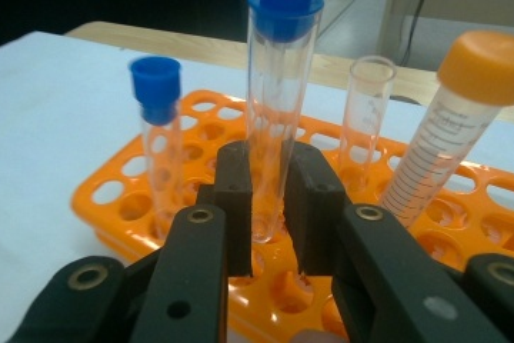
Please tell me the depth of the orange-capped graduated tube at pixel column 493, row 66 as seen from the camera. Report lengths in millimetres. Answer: 73 millimeters, roughly.
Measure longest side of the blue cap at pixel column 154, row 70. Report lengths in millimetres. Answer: I'd guess 23 millimeters.
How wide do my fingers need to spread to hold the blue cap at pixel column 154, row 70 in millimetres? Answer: Somewhere near 15 millimeters.
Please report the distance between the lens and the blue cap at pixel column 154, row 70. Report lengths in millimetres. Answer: Maybe 98 millimeters.
